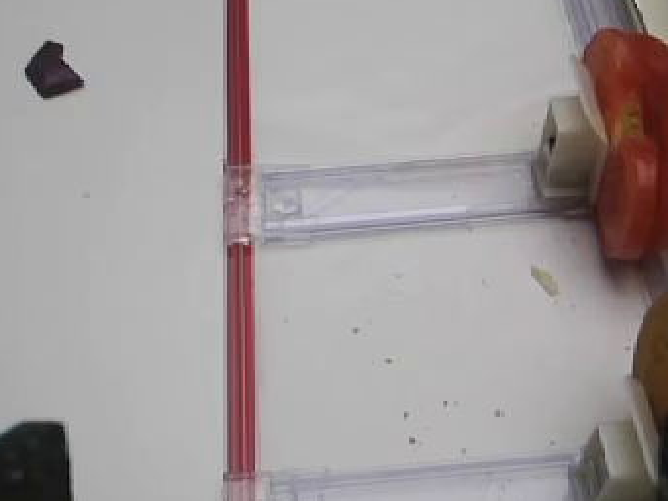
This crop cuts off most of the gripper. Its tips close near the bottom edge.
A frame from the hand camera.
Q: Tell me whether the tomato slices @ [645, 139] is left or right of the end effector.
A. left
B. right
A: B. right
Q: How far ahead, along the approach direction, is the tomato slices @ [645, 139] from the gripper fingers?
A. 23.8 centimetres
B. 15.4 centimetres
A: A. 23.8 centimetres
